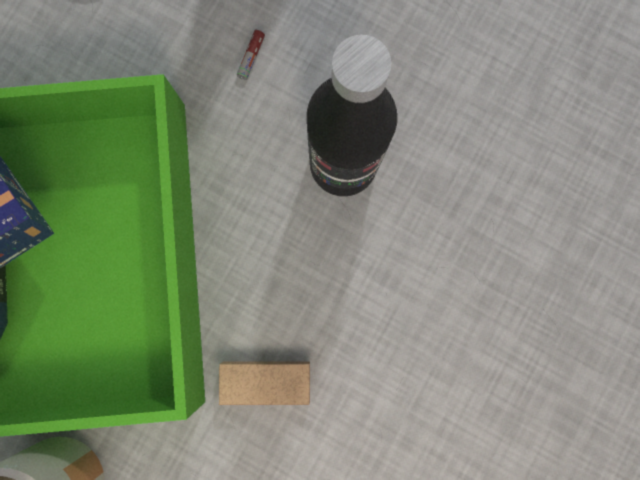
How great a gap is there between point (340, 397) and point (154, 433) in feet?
0.53

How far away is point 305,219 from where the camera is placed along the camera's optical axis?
53.6 centimetres

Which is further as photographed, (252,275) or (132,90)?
(252,275)

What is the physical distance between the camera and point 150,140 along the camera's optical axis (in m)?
0.54

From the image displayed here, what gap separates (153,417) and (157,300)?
112 millimetres

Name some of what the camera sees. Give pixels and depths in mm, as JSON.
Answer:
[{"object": "bottle", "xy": [351, 117], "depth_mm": 352}]

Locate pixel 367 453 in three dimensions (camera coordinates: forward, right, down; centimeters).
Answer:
(51.7, 4.0, 18.0)

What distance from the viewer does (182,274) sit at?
475 mm

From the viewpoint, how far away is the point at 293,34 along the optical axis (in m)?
0.55

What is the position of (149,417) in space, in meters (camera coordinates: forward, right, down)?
(0.446, -0.124, 0.129)

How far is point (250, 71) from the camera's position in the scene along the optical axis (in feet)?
1.78

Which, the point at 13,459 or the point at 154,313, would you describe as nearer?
the point at 13,459

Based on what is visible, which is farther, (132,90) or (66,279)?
(66,279)

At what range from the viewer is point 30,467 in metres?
0.43

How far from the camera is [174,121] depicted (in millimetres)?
495

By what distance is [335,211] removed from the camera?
53.6 cm

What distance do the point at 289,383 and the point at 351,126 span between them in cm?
23.4

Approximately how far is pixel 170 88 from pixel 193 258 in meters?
0.14
